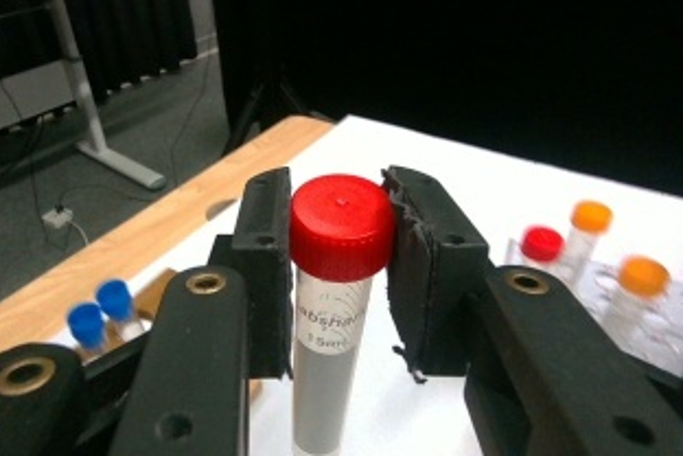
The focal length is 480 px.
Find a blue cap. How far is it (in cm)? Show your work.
Position in the image: (86, 318)
Edges: (86, 303), (86, 347)
Apparent size = 347 − 303 = 44 px
Actual size ≈ 2.1 cm
Depth = focal length × actual size ÷ apparent size = 480 × 2.1 ÷ 44 = 22.9 cm
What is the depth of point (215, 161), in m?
1.791
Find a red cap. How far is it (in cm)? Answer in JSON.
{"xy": [340, 204], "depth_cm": 8.9}
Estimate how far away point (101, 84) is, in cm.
224.1
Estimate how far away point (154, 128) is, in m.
2.048
